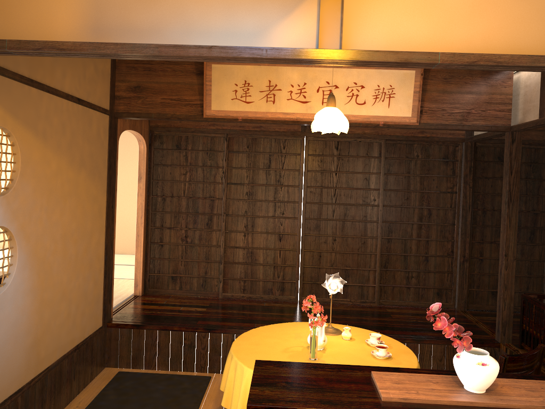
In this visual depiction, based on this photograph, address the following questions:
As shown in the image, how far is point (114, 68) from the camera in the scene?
179 inches

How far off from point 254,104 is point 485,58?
2.63 meters

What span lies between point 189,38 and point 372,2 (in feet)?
2.91

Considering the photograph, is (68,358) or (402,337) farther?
(402,337)

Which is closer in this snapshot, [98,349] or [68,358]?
[68,358]

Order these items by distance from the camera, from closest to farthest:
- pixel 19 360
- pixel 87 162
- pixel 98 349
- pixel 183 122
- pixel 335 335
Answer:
pixel 19 360 < pixel 335 335 < pixel 87 162 < pixel 98 349 < pixel 183 122

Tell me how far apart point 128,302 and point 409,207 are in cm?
347

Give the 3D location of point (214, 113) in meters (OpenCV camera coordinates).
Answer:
(-0.56, -0.74, 4.52)

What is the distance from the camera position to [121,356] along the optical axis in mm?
4607

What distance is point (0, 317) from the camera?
289 cm

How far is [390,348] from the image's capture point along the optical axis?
3.46 metres

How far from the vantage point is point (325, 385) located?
6.96 feet

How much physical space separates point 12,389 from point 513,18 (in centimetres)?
360

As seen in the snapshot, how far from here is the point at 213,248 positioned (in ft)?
19.0

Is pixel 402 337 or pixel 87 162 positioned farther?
pixel 402 337

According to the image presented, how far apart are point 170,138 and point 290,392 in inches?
168

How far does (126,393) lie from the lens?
13.4ft

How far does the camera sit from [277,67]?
441 cm

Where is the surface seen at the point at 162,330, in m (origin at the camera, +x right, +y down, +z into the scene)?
(-1.07, 1.36, 4.59)

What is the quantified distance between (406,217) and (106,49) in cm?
436

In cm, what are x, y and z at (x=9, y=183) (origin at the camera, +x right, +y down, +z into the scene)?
(-166, -4, 299)

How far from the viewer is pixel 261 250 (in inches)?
225

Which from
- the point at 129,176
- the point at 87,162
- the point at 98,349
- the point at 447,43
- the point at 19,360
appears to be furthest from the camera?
the point at 129,176
